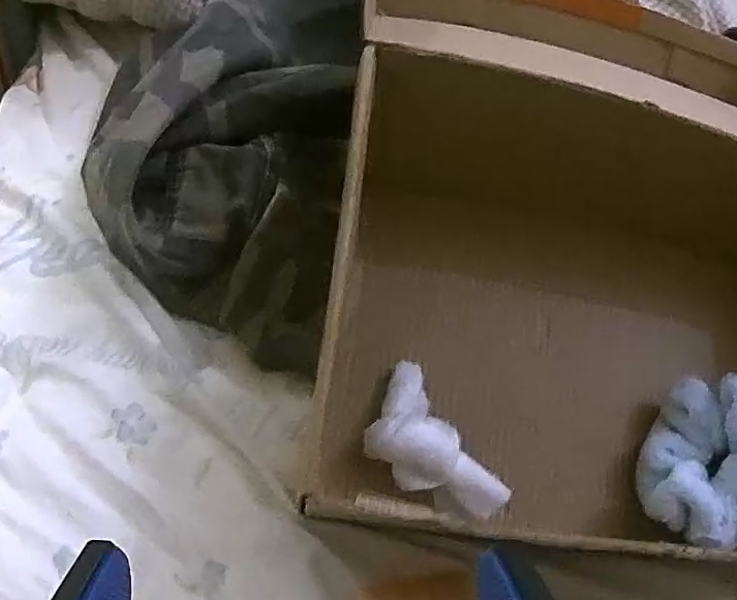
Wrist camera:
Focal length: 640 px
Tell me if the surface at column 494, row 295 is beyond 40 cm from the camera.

No.

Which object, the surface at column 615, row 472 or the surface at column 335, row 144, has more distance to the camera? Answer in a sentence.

That would be the surface at column 335, row 144.

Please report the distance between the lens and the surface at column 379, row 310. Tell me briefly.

About 31.5 cm.

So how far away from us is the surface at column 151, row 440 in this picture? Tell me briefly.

Close to 26.9 cm.

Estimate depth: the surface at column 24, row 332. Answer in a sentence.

I'd estimate 29.8 cm.

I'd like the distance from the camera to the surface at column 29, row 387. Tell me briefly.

27.8 cm or so.

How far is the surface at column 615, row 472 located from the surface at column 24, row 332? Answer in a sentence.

It's about 31.1 cm.

